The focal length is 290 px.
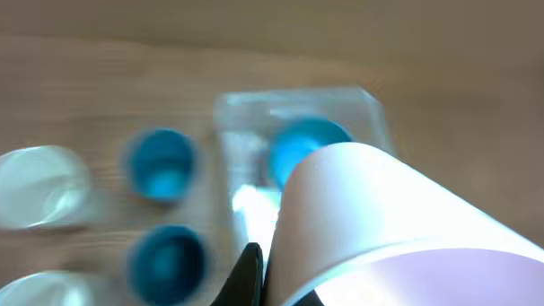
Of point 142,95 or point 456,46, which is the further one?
point 456,46

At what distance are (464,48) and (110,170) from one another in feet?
2.577

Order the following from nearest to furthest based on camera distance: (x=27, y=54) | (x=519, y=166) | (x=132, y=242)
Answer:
1. (x=132, y=242)
2. (x=27, y=54)
3. (x=519, y=166)

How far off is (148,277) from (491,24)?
2.543ft

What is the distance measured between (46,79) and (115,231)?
0.302 metres

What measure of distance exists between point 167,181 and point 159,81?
21.5 centimetres

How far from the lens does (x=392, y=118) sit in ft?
2.261

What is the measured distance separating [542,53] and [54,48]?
1070mm

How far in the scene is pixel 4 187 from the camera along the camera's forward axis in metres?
0.315

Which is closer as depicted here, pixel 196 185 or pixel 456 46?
pixel 196 185

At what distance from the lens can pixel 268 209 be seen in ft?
1.789

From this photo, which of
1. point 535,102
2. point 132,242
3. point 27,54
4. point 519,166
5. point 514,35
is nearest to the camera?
point 132,242

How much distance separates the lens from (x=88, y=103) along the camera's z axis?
0.522 meters

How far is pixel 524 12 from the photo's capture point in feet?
1.858

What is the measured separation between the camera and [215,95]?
1.940 feet

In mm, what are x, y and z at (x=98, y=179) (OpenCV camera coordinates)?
(-293, 45, 488)

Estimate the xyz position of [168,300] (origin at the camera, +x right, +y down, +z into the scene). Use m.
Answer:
(-0.124, 0.176, 0.345)

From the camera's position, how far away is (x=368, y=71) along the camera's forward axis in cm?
71.6

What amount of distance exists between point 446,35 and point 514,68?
0.960 ft

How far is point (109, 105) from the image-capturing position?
531 millimetres

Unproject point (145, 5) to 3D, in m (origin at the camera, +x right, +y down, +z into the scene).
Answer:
(-0.220, -0.256, 0.504)

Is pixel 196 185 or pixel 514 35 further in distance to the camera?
pixel 514 35

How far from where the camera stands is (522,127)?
79.8 centimetres
